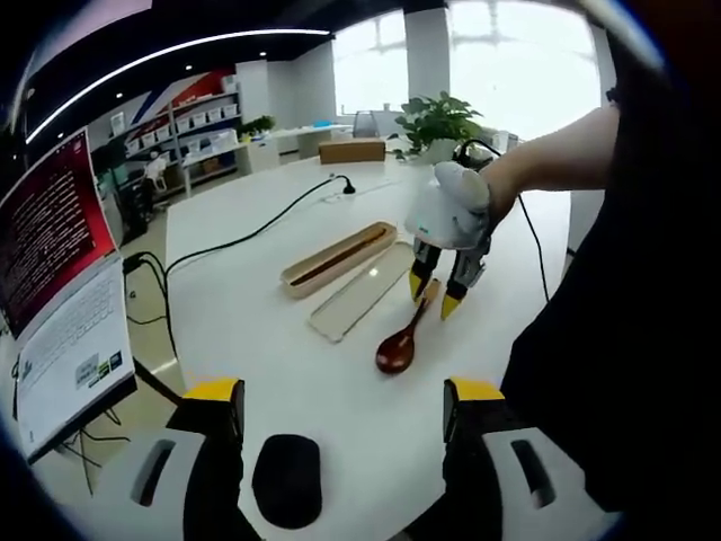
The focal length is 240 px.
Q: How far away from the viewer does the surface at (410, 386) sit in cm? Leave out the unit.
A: 23.0
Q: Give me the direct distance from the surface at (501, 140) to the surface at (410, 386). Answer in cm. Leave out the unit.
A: 137.0
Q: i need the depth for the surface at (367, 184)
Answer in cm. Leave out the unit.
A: 72.3
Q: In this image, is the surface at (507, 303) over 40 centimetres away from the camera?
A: Nope
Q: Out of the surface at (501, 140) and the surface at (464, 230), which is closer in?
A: surface at (464, 230)
